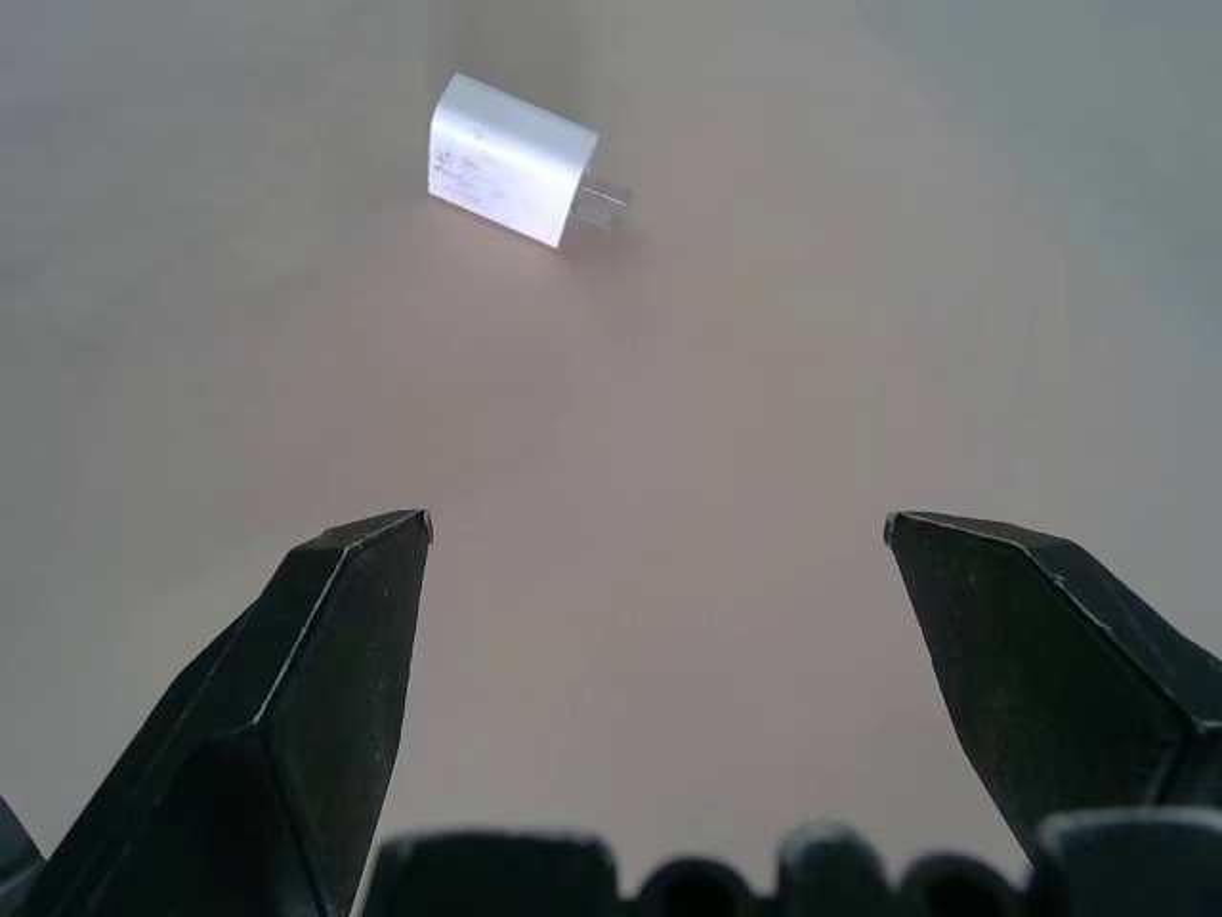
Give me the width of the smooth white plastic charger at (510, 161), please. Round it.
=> 4 cm
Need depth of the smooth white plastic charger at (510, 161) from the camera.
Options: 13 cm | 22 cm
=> 22 cm
